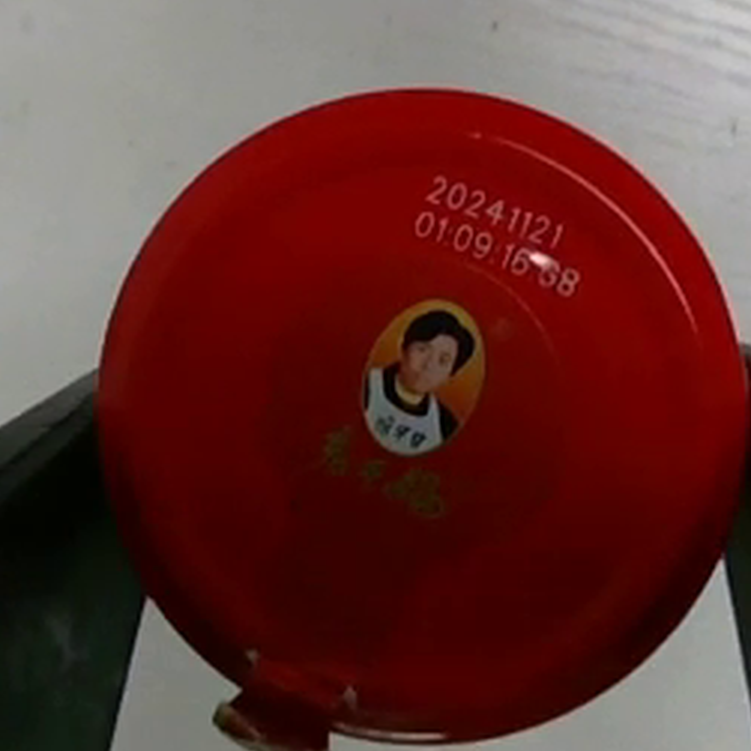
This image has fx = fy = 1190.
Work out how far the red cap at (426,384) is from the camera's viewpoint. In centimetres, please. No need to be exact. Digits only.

11

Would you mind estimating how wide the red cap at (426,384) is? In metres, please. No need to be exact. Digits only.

0.06

